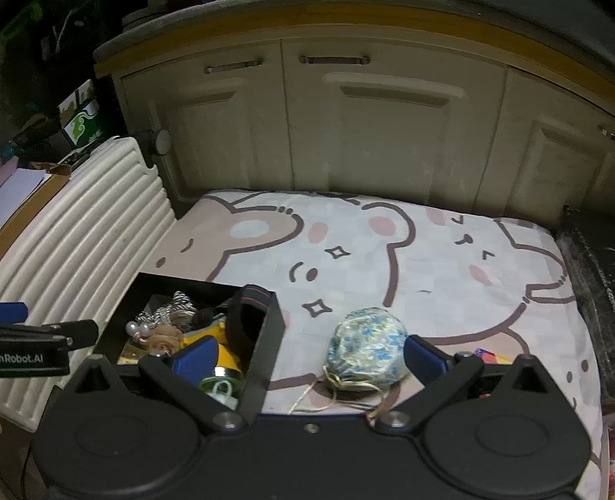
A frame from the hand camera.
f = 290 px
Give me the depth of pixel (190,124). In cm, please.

~46.1 cm

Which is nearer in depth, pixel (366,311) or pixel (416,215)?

pixel (366,311)

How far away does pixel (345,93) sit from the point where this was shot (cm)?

~38.2 cm

